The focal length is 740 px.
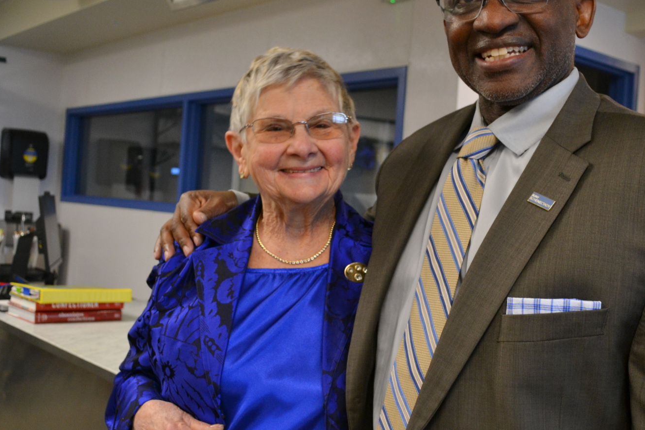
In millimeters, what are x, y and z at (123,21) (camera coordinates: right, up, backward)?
(-1433, 1398, -5398)

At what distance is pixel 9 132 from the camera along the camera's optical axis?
6582 millimetres

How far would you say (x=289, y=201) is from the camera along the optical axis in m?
1.40

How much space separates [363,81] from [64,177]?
395 centimetres

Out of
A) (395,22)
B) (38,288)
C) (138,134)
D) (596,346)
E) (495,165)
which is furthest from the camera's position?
(138,134)

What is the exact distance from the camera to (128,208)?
585cm

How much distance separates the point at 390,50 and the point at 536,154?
2.83 metres

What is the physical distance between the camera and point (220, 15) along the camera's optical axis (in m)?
5.06

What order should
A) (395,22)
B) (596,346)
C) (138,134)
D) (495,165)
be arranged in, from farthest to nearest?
(138,134)
(395,22)
(495,165)
(596,346)

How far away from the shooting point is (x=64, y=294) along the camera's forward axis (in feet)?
9.78

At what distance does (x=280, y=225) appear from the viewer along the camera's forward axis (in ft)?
4.80

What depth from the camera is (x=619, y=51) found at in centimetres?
410

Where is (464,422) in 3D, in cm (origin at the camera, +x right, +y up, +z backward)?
(20, -29, -103)

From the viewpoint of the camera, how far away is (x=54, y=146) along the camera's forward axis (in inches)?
275

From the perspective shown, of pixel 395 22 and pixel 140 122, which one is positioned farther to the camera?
pixel 140 122

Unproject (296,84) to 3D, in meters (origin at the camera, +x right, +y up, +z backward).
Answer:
(-0.05, 0.25, -1.40)

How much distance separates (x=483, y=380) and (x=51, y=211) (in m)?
5.88

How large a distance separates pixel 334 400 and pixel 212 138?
4246 mm

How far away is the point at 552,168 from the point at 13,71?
6.60 metres

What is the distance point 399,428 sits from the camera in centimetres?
111

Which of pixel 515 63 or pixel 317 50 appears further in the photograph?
pixel 317 50

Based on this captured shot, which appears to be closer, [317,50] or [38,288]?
[38,288]

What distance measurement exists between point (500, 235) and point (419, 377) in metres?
0.24
